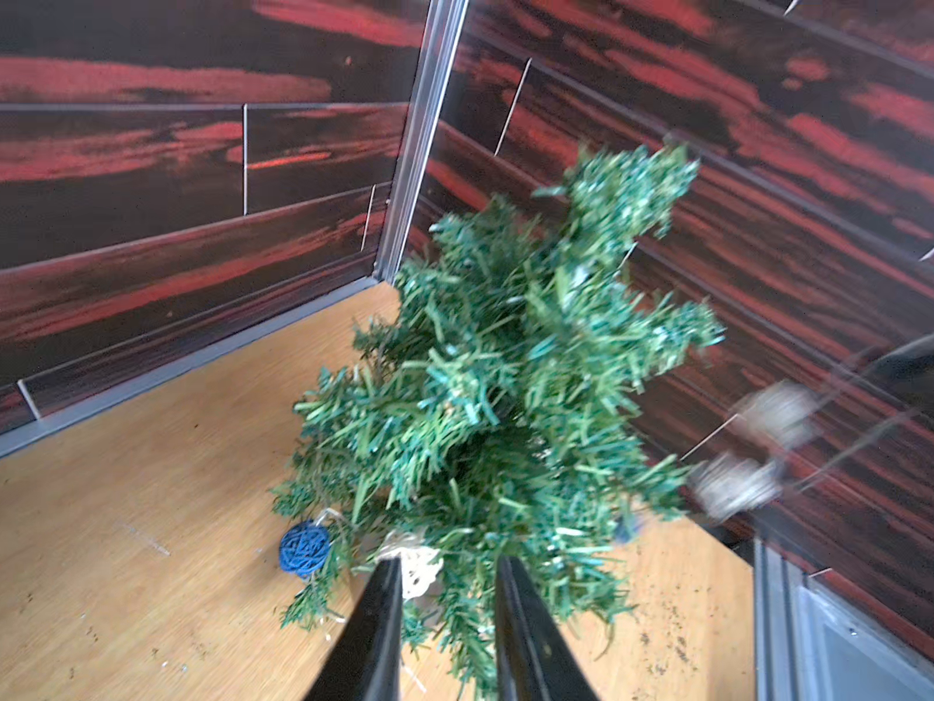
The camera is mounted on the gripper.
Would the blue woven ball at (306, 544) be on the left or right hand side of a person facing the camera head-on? Right
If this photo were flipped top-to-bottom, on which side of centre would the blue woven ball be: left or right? Left
